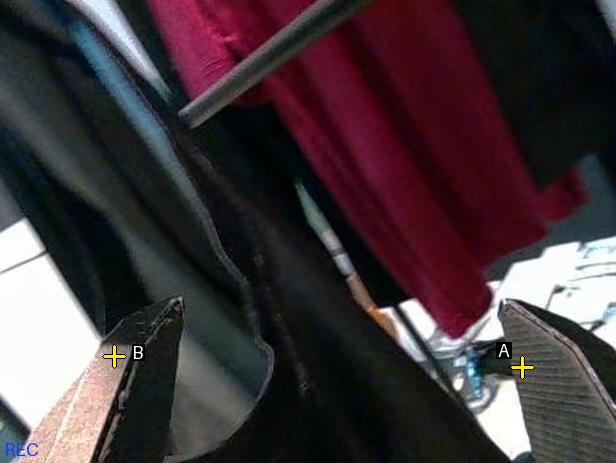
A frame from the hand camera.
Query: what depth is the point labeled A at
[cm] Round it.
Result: about 11 cm
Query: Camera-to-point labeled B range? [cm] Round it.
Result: about 8 cm
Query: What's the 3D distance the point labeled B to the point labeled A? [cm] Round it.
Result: about 8 cm
